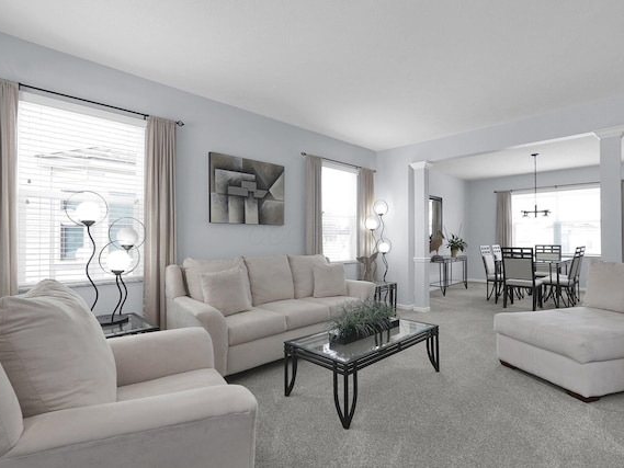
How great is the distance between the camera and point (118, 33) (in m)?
2.59

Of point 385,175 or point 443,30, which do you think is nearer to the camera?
point 443,30

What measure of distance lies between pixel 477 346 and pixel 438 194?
486 centimetres

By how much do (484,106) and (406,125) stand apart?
968mm

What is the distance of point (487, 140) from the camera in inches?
182

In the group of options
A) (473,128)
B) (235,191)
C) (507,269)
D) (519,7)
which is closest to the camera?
(519,7)

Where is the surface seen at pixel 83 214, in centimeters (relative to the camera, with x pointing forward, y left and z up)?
(261, 169, 15)

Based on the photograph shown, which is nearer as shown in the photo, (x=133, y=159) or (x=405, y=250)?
(x=133, y=159)

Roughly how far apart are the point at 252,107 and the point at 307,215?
4.96ft

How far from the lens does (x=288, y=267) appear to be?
4004mm

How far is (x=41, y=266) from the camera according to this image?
111 inches

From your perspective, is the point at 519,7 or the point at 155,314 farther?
the point at 155,314

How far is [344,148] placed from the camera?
5.38 metres

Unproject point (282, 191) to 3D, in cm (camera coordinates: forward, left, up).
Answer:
(444, 38, 55)

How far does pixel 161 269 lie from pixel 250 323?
43.8 inches

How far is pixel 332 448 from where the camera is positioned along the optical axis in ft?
6.09

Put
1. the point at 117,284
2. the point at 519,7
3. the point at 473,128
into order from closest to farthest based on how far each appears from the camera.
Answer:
the point at 519,7 → the point at 117,284 → the point at 473,128

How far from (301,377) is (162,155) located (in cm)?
241

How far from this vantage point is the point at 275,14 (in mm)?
2359

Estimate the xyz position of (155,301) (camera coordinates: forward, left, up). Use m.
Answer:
(3.27, 1.46, -0.64)

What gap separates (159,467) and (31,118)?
9.58 ft

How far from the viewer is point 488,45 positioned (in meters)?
2.69

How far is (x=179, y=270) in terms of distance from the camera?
10.8 ft
